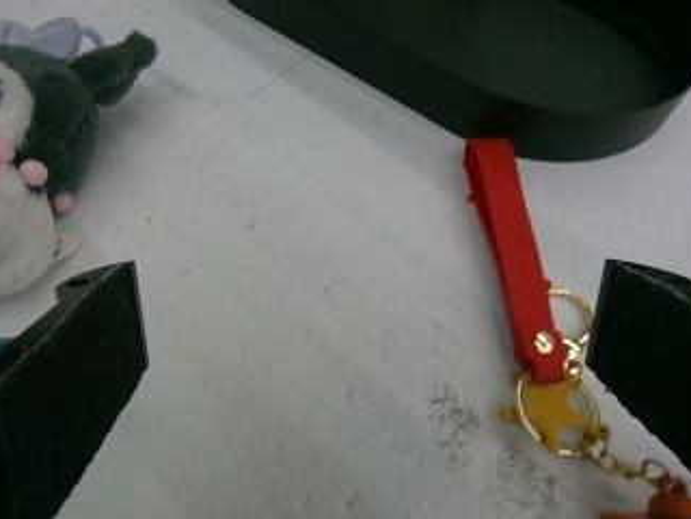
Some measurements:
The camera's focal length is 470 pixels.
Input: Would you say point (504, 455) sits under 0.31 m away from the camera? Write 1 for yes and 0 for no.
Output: 1
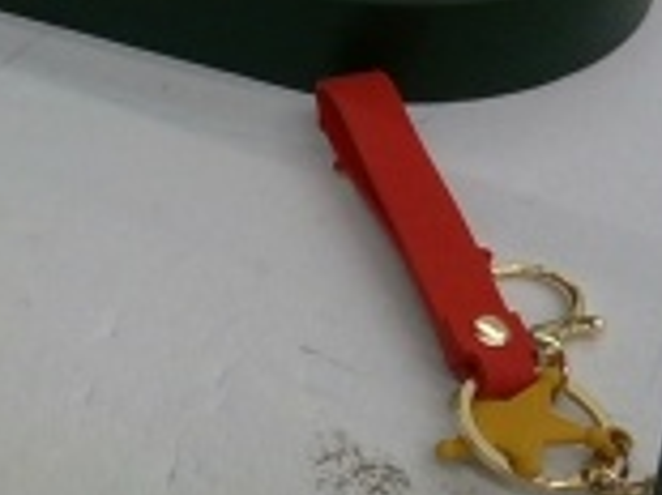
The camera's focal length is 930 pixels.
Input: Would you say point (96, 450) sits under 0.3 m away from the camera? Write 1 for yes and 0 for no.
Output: 1
